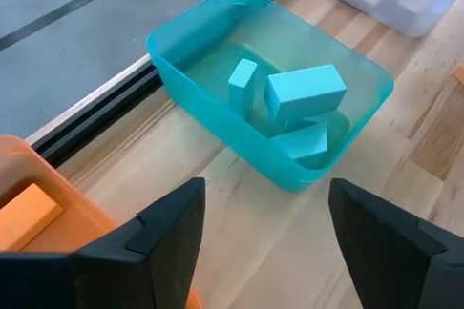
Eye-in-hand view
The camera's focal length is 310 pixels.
If I put my fingers on the right side of the orange block located at (4, 234), from the camera's view, are they between the orange block located at (4, 234) and the small teal block located at (305, 91)?
A: yes B: no
Answer: A
If the gripper visits the orange block located at (4, 234) and then comes home, is the homeward part of the trip rightward as seen from the wrist camera?
A: yes B: no
Answer: A
To crop the orange block located at (4, 234) out of the photo while keeping the small teal block located at (305, 91), which edge should you trim from: bottom or top?
A: bottom B: top
Answer: A
